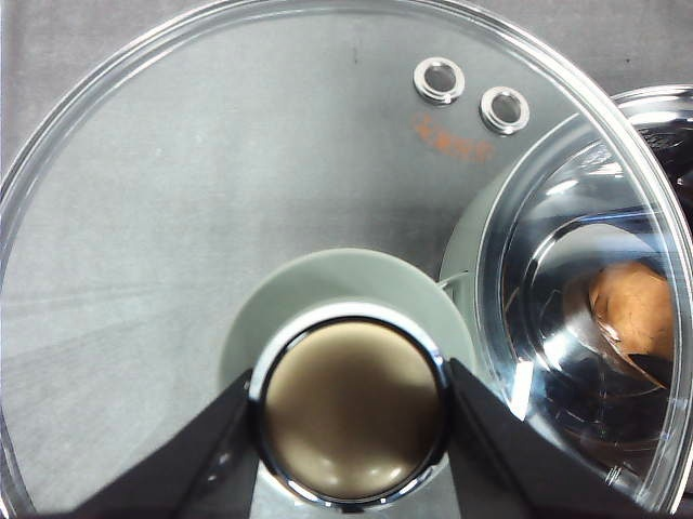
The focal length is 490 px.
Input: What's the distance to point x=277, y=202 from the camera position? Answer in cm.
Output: It's 42.3cm away.
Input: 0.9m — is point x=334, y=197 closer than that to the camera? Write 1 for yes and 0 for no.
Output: 1
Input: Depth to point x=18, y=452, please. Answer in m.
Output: Roughly 0.395m from the viewpoint.
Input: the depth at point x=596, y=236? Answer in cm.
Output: Close to 36.2cm.
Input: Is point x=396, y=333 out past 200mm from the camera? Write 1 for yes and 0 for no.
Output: 0
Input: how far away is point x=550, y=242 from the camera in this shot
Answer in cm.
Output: That's 36.5cm.
